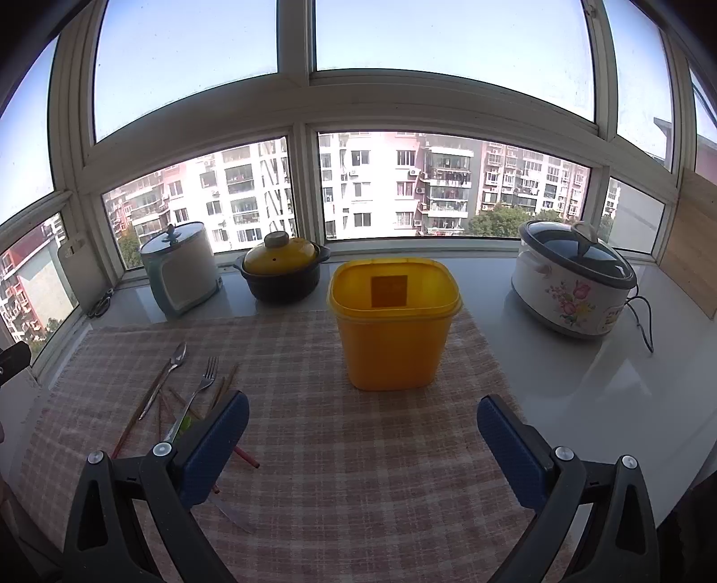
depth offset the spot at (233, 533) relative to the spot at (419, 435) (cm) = -10.2
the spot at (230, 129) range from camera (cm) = 44.3
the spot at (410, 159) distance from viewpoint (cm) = 57.8
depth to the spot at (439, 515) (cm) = 21.8
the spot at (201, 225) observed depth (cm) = 51.7
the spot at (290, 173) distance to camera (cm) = 55.7
